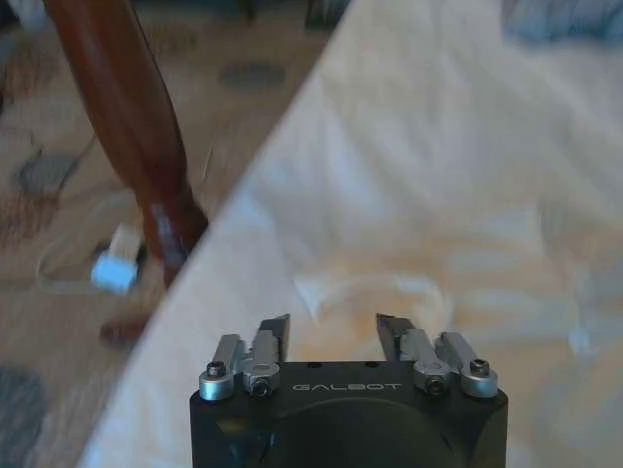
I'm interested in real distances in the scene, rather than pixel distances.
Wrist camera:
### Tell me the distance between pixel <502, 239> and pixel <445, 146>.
15.8 cm

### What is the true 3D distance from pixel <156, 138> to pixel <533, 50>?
64.8 cm

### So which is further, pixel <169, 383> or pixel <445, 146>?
pixel <445, 146>

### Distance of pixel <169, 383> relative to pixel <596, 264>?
35.6 cm

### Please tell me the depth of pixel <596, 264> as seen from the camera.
33.2 cm

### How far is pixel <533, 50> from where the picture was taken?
68.6 cm

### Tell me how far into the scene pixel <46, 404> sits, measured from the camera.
88.3 cm

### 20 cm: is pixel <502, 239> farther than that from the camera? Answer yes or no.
yes

